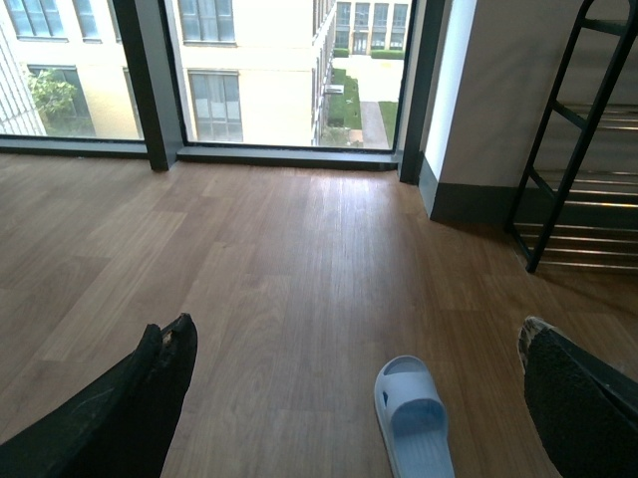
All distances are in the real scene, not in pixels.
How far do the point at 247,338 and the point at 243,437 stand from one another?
0.185 metres

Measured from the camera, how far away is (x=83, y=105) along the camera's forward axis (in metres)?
1.556

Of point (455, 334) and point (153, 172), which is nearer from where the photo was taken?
point (455, 334)

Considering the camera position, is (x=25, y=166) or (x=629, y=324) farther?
(x=25, y=166)

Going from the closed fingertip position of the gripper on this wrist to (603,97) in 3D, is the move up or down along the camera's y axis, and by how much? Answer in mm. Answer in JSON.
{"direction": "up", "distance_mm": 273}

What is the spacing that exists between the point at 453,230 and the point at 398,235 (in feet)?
0.511

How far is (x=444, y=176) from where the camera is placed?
1074 millimetres

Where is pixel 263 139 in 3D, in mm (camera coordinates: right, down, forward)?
(-216, -410, 1557)

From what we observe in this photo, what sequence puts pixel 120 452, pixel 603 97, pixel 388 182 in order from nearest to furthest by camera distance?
pixel 120 452
pixel 603 97
pixel 388 182

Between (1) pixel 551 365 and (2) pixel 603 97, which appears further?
(2) pixel 603 97

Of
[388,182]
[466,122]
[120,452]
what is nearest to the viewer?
[120,452]

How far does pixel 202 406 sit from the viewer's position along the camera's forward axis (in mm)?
615

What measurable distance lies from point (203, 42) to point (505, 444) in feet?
4.733

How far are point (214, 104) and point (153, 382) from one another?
156.7 centimetres

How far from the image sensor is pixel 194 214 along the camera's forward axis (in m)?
1.105

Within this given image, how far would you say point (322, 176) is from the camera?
1343mm

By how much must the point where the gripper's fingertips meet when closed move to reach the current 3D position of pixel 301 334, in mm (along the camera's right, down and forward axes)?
(-40, 143, 629)

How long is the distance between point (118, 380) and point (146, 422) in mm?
11

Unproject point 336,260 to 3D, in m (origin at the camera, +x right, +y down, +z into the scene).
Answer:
(0.041, 0.037, 0.919)

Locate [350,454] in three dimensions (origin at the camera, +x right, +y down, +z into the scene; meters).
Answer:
(0.044, 0.295, 0.554)

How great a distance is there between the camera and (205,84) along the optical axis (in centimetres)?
145.6

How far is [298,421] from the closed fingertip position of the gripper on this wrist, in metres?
0.555

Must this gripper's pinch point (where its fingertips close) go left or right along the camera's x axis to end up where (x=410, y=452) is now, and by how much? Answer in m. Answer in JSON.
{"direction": "right", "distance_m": 0.111}

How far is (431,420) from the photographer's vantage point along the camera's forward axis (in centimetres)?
54.7

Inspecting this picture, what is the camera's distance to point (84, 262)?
2.970 feet

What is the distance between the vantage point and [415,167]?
1.317 metres

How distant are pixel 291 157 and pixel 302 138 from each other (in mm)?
141
